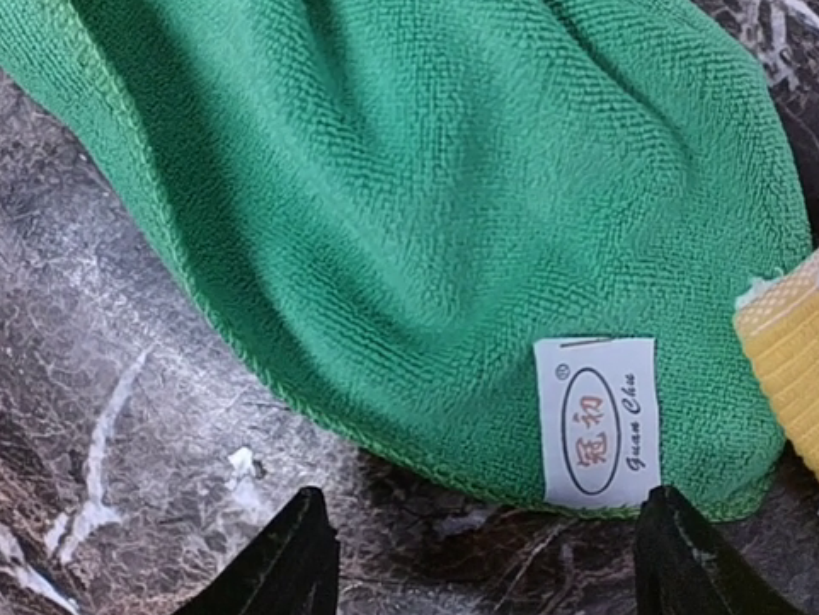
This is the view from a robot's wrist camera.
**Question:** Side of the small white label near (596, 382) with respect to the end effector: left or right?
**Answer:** right

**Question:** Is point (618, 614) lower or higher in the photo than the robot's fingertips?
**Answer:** lower

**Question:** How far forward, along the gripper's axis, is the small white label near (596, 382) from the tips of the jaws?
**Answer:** ~2.3 centimetres

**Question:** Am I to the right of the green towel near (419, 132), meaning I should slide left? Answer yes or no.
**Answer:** yes

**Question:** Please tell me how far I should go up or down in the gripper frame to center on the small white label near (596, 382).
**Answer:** up by 1.2 centimetres

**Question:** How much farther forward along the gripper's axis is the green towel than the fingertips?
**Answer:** ~3.6 centimetres

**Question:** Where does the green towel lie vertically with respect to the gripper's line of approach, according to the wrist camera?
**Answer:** up by 5.8 centimetres

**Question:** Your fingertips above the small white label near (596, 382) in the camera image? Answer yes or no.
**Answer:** no

